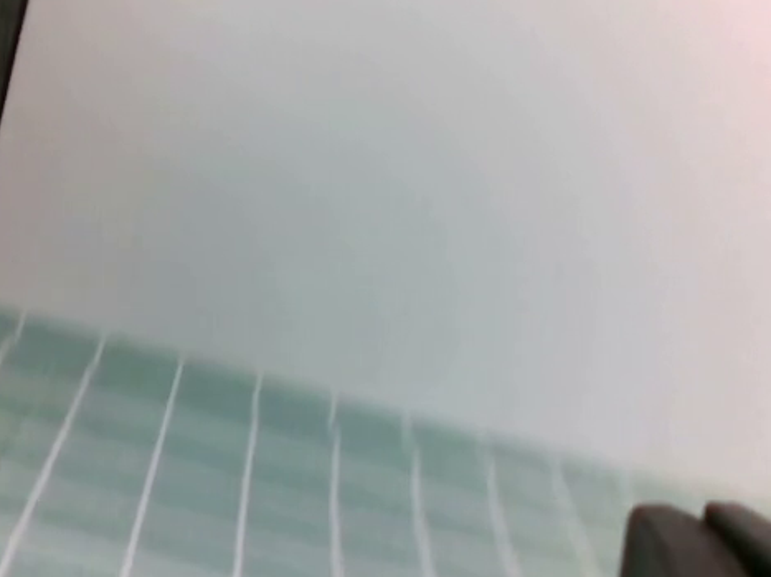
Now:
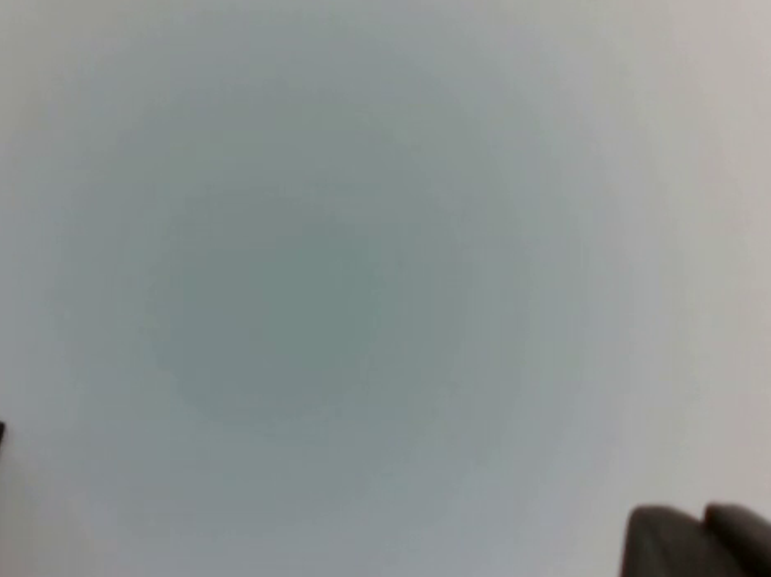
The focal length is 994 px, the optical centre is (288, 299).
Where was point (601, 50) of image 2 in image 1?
out of view
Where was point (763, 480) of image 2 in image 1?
out of view
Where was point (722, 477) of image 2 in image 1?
out of view
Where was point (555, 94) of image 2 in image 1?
out of view
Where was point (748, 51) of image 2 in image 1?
out of view
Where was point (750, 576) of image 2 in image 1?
on the gripper
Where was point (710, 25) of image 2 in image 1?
out of view
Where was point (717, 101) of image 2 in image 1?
out of view
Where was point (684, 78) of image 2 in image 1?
out of view
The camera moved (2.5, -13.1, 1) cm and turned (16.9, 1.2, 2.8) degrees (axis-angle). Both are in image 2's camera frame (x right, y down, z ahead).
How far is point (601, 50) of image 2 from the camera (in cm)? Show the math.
In image 1: out of view, so can't triangulate
Depth: about 42.3 cm
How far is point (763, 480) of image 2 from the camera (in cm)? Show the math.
In image 1: out of view, so can't triangulate
Depth: about 43.1 cm
